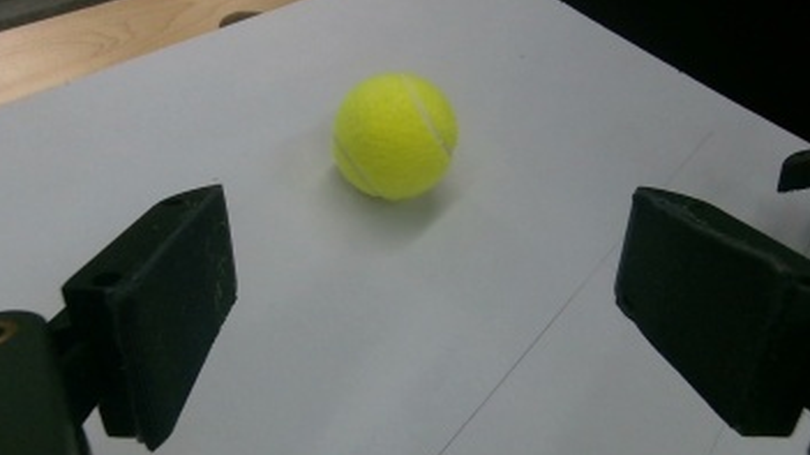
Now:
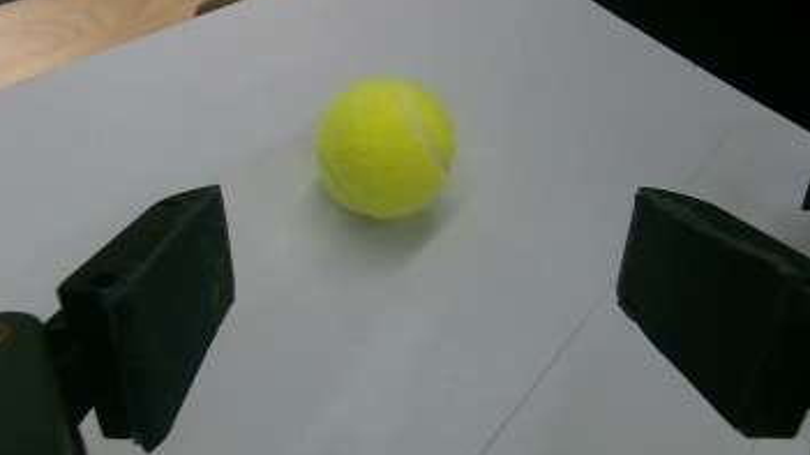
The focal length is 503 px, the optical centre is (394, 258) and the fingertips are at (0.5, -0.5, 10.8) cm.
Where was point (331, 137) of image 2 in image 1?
[346, 123]
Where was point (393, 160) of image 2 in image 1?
[402, 142]
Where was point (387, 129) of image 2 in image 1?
[396, 115]
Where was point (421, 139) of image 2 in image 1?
[426, 124]
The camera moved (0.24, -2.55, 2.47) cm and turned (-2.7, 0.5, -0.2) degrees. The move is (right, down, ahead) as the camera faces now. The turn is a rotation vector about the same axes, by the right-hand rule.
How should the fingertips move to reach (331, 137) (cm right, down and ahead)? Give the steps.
In image 1: (346, 123)
Lens distortion: small
With the camera's turn undone = (346, 123) rotated by (2.7, -0.5, 0.2) degrees = (341, 97)
Parallax in y = 97 - 137 = -40 px
Pixels from centre = 97 - 258 = -161 px
Depth = (focal length · move down - pixels from centre · move ahead) / parallax = (503 · (-2.55) - (-161) · 2.47) / (-40) = (-1282.65 - (-397.67)) / (-40) = -884.98 / (-40) = 22.1 cm
Right of the camera = (x - centre x) · depth / focal length = (331 - 394) · 22.1 / 503 = -2.8 cm
Down from the camera = (y - centre y) · depth / focal length = (137 - 258) · 22.1 / 503 = -5.3 cm
Offset = (right, down, depth) - fingertips = (-2.8, -5.3, 22.1) - (0.5, -0.5, 10.8) = (-3.3, -4.8, 11.3) cm
Would closing now pinch that exact spot? no
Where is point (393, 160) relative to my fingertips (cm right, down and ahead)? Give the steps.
In image 1: (402, 142)
Lens distortion: small
With the camera's turn undone = (402, 142) rotated by (2.7, -0.5, 0.2) degrees = (398, 117)
Parallax in y = 117 - 160 = -43 px
Pixels from centre = 117 - 258 = -141 px
Depth = (focal length · move down - pixels from centre · move ahead) / parallax = (503 · (-2.55) - (-141) · 2.47) / (-43) = (-1282.65 - (-348.27)) / (-43) = -934.38 / (-43) = 21.7 cm
Right of the camera = (x - centre x) · depth / focal length = (393 - 394) · 21.7 / 503 = 0.0 cm
Down from the camera = (y - centre y) · depth / focal length = (160 - 258) · 21.7 / 503 = -4.2 cm
Offset = (right, down, depth) - fingertips = (0.0, -4.2, 21.7) - (0.5, -0.5, 10.8) = (-0.5, -3.7, 10.9) cm
Would closing now pinch that exact spot? no
